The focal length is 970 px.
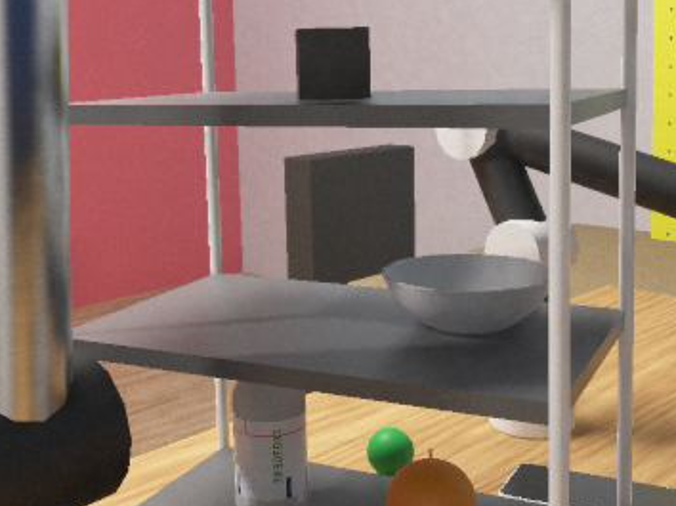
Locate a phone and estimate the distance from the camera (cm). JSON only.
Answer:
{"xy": [600, 499], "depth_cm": 76.3}

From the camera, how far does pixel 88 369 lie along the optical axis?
0.58 meters

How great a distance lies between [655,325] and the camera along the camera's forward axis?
125.0 cm

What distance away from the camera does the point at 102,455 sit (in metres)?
0.56

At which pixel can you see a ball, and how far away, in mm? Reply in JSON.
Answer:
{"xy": [390, 451], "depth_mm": 812}

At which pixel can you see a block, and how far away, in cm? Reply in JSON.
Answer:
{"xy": [333, 63], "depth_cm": 59.4}

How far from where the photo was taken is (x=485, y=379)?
0.55 m

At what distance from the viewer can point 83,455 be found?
0.55 m

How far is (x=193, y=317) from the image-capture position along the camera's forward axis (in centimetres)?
69.7

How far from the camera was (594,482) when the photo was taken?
0.79 m

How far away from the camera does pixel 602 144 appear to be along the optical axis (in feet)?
2.80

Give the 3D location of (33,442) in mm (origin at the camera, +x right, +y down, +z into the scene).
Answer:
(-163, 101, 529)

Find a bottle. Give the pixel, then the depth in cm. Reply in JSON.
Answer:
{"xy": [270, 455], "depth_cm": 70.8}
